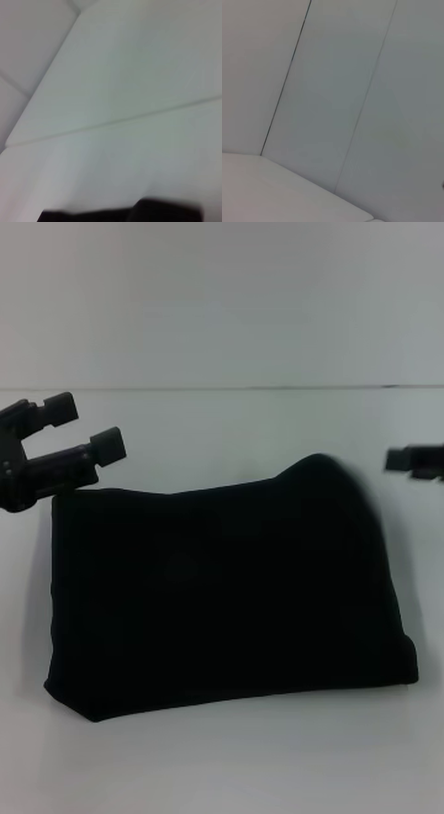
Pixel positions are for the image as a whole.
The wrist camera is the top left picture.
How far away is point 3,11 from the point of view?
2.835 feet

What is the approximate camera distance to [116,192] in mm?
380

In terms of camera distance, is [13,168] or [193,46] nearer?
[193,46]

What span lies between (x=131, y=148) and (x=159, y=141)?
0.156ft

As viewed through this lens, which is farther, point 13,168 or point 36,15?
point 36,15

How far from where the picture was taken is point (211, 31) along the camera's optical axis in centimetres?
45.4

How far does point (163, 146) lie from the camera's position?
0.374 meters

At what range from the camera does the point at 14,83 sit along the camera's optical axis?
87.2 centimetres

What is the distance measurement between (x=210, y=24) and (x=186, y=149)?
239 mm

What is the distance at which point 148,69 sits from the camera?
515mm

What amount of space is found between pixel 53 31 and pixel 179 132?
2.458ft

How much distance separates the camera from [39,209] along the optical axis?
47.8 cm

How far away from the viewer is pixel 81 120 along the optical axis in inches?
22.55

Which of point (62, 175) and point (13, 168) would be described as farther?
point (13, 168)

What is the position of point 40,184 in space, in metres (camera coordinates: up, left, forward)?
(-0.138, 0.133, 0.528)

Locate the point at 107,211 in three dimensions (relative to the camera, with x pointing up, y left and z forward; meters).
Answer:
(-0.131, 0.004, 0.369)

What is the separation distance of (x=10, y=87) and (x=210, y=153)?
2.288 feet
